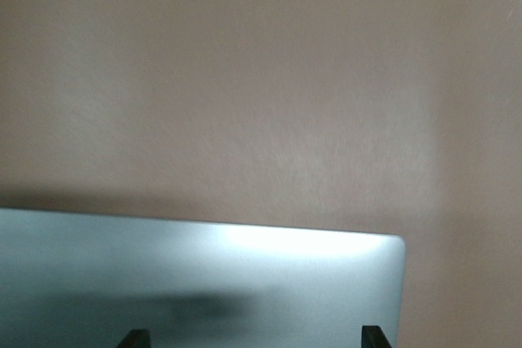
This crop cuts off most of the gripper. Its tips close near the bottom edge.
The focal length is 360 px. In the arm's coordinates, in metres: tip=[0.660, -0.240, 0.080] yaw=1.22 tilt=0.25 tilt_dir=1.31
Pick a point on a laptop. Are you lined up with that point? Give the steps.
Laptop: pixel (259, 279)
Spot straight below the gripper: (236, 284)
Offset right in the image: about 0.015 m
Offset up in the image: about 0.001 m
Image right, in the arm's axes = (cos(yaw), sin(yaw)) = (cos(1.22), sin(1.22)) = (0.344, 0.939)
Image up, in the arm's axes = (-sin(yaw), cos(yaw)) = (-0.939, 0.344)
Move = offset right * image right + offset up * image up = 0.015 * (0.344, 0.939) + 0.001 * (-0.939, 0.344) = (0.004, 0.014) m
Target = tip + move = (0.660, -0.240) + (0.004, 0.014) = (0.664, -0.226) m
Distance to move = sqrt(0.004^2 + 0.014^2) = 0.015 m
Lined up (within 0.02 m)? 0.015 < 0.02, so yes
